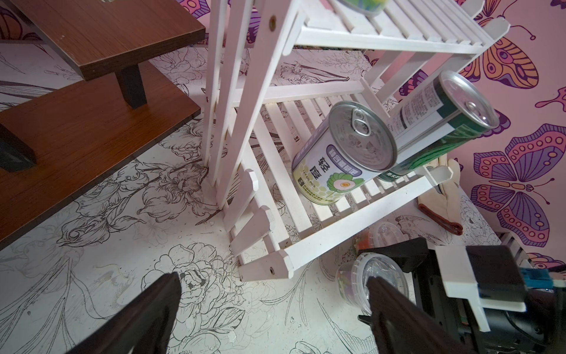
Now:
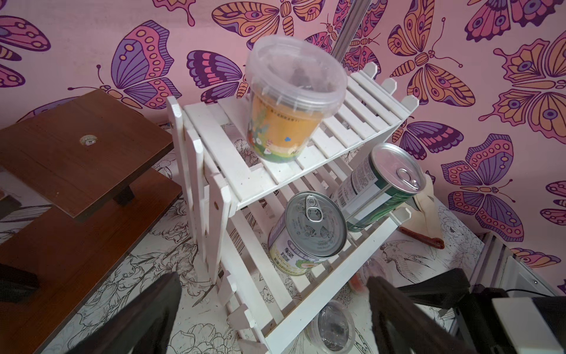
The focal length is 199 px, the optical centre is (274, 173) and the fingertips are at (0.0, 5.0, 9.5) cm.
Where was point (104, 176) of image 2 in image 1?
[119, 37]
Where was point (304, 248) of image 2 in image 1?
[348, 154]
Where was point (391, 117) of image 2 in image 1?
[473, 37]
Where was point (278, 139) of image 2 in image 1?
out of view
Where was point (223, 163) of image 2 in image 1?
out of view
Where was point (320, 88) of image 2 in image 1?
out of view
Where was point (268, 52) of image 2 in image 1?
out of view
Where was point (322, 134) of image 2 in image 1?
[399, 10]
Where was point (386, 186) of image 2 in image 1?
[451, 114]
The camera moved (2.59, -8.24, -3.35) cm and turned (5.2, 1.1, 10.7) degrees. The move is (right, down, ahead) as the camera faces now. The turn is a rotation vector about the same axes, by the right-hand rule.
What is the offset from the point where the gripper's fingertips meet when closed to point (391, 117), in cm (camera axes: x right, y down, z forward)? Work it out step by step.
Match in image 1: (473, 37)
Lens distortion: small
Without the rotation = (473, 37) rotated by (-5.2, -1.1, -10.7) degrees = (429, 33)
Shift in y = 33 − 117 = -84 px
Pixels from centre = 33 − 173 = -140 px
Depth = (focal length × move down − pixels from centre × move ahead) / shift = (199 × (-8.24) − (-140) × (-3.35)) / (-84) = (-1639.76 − 469) / (-84) = -2108.76 / (-84) = 25.1 cm
Right of the camera ≈ 14.8 cm
Down from the camera ≈ -6.6 cm
Offset = (right, down, depth) − fingertips = (14.8, -6.6, 25.1) − (0.0, 5.0, 9.5) = (14.8, -11.6, 15.6) cm
Is that point where the fingertips would close? no
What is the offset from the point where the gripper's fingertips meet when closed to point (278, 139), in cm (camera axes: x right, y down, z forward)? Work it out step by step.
Match in image 1: out of view, so can't triangulate
Depth by eye ≈ 14.3 cm
Right of the camera ≈ 0.2 cm
Down from the camera ≈ -2.3 cm
Offset = (right, down, depth) − fingertips = (0.2, -2.3, 14.3) − (0.0, 5.0, 9.5) = (0.2, -7.3, 4.8) cm
Is that point where the fingertips would close? no
